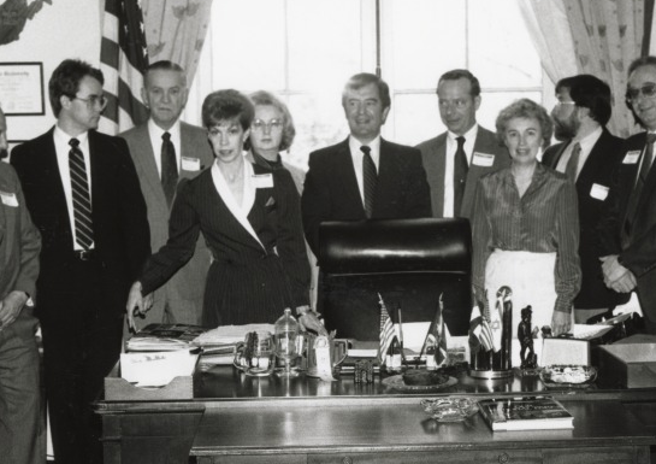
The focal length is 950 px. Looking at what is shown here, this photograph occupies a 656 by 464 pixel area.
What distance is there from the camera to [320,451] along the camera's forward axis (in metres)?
2.51

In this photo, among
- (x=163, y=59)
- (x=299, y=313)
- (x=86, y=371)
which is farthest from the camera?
(x=163, y=59)

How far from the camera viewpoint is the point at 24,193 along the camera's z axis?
4.11 metres

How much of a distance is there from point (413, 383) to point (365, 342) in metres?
0.62

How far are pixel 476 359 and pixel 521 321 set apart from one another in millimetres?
211

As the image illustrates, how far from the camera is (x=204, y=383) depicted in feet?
10.0

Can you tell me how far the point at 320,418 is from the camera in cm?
275

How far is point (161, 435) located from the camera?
9.54ft

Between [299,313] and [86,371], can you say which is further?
[86,371]

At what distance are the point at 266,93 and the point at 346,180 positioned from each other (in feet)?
2.60

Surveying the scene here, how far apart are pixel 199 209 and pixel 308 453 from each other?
62.5 inches

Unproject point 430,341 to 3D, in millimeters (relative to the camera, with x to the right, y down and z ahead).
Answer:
(340, 364, 3148)

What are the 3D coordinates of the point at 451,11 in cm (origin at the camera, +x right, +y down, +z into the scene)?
(67, -119, 509)

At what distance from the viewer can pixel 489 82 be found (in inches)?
202

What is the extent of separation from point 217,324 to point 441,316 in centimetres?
120

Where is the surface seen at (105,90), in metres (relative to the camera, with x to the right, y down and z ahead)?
(-1.12, -0.71, 4.80)

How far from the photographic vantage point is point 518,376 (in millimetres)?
3111

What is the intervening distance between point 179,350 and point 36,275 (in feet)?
3.93

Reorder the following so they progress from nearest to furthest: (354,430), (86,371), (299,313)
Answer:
1. (354,430)
2. (299,313)
3. (86,371)

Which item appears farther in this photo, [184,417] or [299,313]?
[299,313]

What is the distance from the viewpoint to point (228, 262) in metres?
3.93

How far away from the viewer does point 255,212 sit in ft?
12.7

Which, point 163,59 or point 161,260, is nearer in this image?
point 161,260
